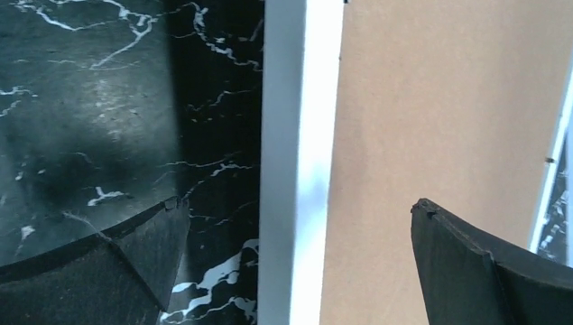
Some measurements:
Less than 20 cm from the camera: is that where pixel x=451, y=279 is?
Yep
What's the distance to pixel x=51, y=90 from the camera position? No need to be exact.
19 cm
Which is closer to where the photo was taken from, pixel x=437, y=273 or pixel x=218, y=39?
Pixel x=437, y=273
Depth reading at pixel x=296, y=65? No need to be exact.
14 cm
